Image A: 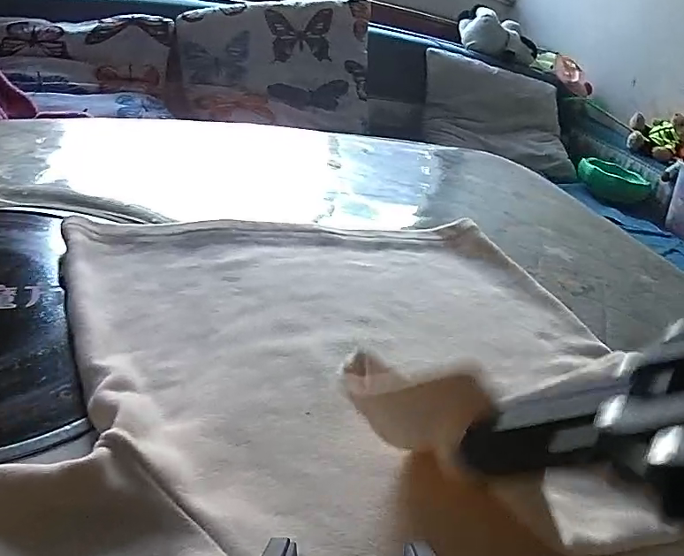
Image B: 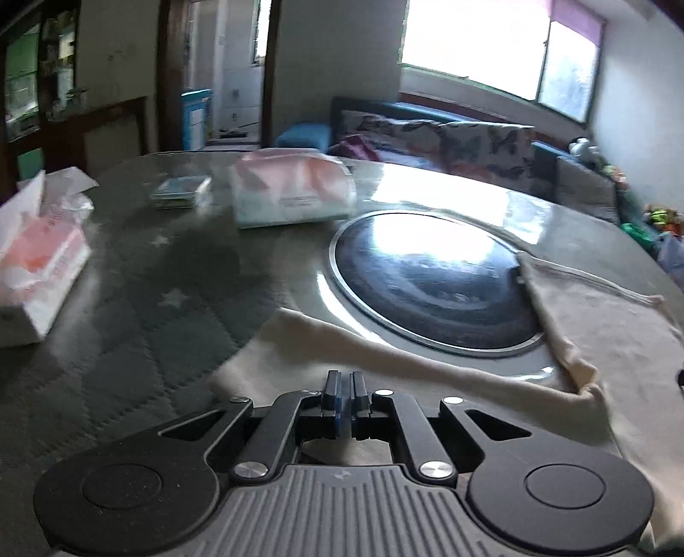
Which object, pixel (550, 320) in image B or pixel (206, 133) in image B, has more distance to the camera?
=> pixel (206, 133) in image B
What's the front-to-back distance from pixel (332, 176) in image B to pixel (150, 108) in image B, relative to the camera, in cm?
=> approximately 128.1 cm
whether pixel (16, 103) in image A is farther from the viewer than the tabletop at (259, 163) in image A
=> yes
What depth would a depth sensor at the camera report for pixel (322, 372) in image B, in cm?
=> approximately 18.6 cm
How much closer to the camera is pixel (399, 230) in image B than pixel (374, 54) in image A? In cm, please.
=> 182.0 cm
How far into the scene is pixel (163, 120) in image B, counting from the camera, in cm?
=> approximately 170.5 cm
